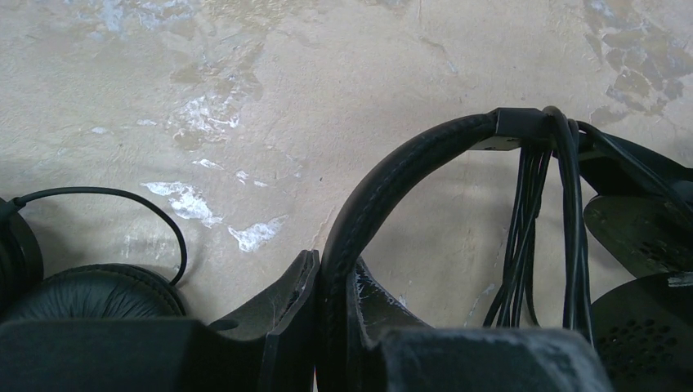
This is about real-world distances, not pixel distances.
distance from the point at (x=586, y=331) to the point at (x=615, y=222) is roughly 7 cm
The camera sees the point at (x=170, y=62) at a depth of 19 cm.
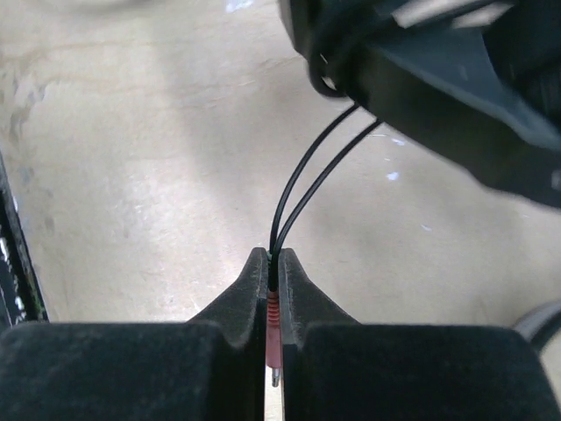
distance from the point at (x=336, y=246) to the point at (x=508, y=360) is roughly 20 cm
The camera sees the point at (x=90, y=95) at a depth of 25 cm.
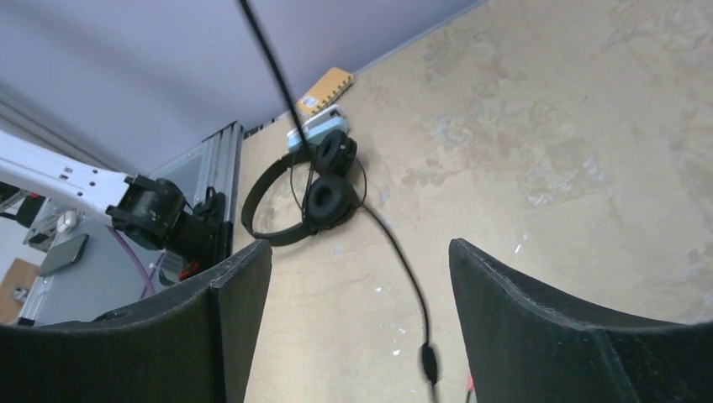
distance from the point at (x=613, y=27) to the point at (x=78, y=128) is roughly 93 cm
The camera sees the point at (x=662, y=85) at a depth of 37 cm.
